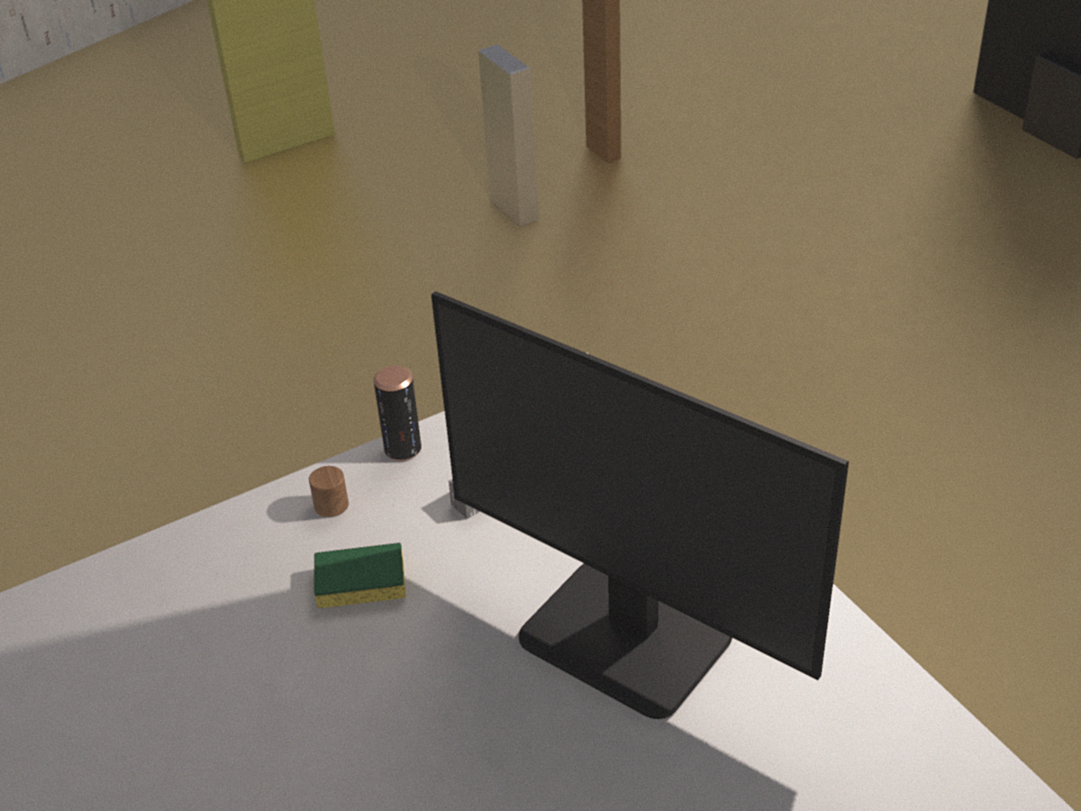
Operator: What's the difference between how far the spot at pixel <719, 376> is and how far the can @ <397, 413> is from the camera? Measure in cm.
Robot: 148
Operator: Say whether the spot at pixel <638, 601> is located less than 400 centimetres from the camera that shot this. True or false?
Robot: true
Operator: What is the distance between the camera and the cylinder @ <329, 491>? Measure in cm.
Robot: 185
Operator: which is nearer, the spot at pixel <324, 597> or the spot at pixel <885, 496>
Robot: spot at pixel <324, 597>
Operator: From where this photo was taken, how far away is the sponge @ <359, 575>? Measure in cm.
Robot: 176
Operator: What's the spatial distance between the sponge @ <359, 575> and the spot at pixel <885, 496>? Measure in cm.
Robot: 161
Operator: Does the monitor @ <640, 511> fall at a range of less than 93 centimetres from the camera? True or false?
Robot: false
